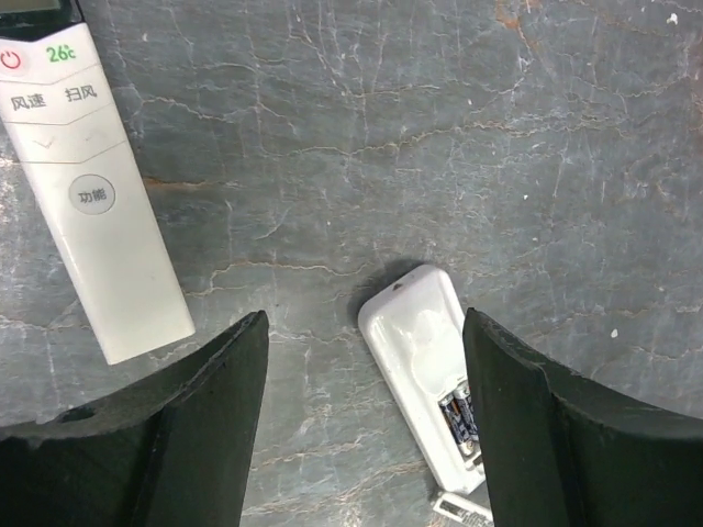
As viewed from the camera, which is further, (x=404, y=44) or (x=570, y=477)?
(x=404, y=44)

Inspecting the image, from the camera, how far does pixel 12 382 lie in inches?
6.55

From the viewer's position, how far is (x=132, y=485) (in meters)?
0.07

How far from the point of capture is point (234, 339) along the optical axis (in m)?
0.12

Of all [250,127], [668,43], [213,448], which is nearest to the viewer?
[213,448]

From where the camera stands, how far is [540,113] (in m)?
0.25

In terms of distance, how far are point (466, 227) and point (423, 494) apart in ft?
0.50

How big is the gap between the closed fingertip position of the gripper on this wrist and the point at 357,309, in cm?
7.2

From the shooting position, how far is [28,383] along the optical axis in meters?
0.17

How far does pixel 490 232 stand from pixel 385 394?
0.331ft

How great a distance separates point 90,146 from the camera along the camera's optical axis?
140mm

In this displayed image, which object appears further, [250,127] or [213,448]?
[250,127]

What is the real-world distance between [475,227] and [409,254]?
4.1cm

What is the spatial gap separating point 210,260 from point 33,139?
0.07 metres

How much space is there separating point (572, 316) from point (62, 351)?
0.27 meters

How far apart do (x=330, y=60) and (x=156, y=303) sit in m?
0.12

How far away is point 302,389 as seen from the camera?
21.7cm

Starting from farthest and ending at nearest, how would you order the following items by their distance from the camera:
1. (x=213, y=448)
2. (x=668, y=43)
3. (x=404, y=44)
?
(x=668, y=43)
(x=404, y=44)
(x=213, y=448)

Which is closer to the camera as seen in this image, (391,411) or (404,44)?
(404,44)

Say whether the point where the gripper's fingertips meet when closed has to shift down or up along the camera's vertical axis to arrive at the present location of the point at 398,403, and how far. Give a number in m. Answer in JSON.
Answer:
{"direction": "down", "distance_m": 0.049}

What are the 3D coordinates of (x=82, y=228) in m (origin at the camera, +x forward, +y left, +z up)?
(0.144, 0.080, 0.010)

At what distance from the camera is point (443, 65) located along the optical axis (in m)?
0.21

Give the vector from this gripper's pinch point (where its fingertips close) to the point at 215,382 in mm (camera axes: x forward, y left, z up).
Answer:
(-50, 33, -5)

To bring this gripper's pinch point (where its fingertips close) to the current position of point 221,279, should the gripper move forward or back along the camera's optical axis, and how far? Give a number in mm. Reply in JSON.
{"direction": "forward", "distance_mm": 42}

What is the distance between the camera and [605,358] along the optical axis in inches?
12.51

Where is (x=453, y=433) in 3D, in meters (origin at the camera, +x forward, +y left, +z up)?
(0.239, -0.052, -0.087)

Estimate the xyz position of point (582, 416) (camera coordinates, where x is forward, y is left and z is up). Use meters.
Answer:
(0.070, -0.035, -0.023)
